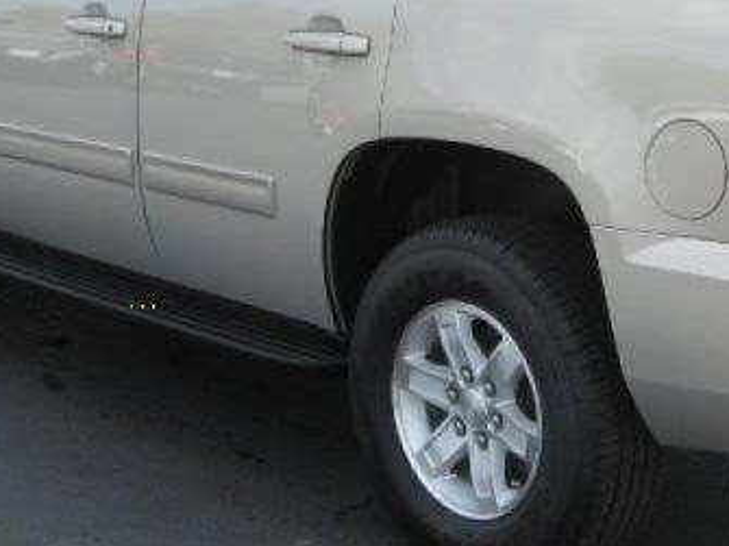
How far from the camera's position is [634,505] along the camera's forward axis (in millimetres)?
3906

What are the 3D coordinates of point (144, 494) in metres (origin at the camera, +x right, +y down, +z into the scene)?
(-0.57, 0.58, 4.80)

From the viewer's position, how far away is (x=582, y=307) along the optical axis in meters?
3.84

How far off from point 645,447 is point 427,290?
0.63 metres

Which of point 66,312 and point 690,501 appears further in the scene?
point 66,312

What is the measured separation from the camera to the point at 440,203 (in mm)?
4492

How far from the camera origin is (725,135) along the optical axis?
3462 millimetres

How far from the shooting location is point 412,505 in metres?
4.25

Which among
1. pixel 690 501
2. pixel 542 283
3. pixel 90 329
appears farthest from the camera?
pixel 90 329

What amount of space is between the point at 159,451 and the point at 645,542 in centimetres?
147

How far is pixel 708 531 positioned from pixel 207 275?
4.98 feet

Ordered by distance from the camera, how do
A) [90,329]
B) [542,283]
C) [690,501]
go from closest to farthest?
1. [542,283]
2. [690,501]
3. [90,329]

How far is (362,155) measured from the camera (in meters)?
4.30

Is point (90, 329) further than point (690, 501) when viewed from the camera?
Yes

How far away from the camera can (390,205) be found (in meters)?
4.49

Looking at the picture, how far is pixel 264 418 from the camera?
5424 millimetres

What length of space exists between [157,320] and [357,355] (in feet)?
2.88

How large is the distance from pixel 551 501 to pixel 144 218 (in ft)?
5.48

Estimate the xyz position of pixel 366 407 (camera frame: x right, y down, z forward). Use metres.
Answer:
(0.01, 0.33, 4.34)

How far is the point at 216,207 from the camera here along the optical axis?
4.75 meters

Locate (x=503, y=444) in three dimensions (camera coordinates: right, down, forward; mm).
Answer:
(321, 397, 4105)

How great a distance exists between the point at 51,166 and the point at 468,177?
155 cm
